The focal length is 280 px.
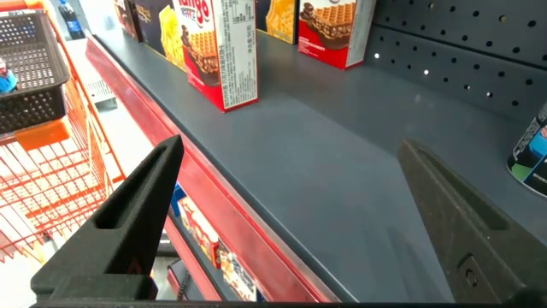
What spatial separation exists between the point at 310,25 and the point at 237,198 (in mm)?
251

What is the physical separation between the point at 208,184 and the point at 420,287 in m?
0.149

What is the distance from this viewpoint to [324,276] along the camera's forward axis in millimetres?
150

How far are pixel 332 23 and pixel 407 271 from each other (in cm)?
26.7

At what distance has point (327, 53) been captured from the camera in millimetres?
339

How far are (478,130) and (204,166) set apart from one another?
9.34 inches

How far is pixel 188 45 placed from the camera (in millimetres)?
268

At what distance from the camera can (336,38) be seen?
320 mm

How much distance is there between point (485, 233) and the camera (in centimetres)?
7.4

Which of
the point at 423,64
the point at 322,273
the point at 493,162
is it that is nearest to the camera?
the point at 322,273

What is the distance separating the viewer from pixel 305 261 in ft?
0.516

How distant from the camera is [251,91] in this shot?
10.42 inches

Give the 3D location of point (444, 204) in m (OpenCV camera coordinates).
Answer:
(0.054, 0.016, 0.088)

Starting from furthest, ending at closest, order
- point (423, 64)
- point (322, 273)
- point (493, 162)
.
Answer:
point (423, 64) > point (493, 162) > point (322, 273)

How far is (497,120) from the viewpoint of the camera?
0.840 ft

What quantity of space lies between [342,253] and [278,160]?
8.5 centimetres

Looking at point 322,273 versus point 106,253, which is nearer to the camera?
point 106,253

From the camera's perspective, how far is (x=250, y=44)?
0.235m

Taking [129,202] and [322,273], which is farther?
[322,273]

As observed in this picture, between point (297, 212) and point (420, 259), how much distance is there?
0.242 feet

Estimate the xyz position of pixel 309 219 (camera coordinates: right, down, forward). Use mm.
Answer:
(23, 41, 176)

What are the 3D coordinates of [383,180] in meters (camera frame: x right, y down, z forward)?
(0.079, 0.019, 0.200)

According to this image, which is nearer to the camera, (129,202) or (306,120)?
(129,202)
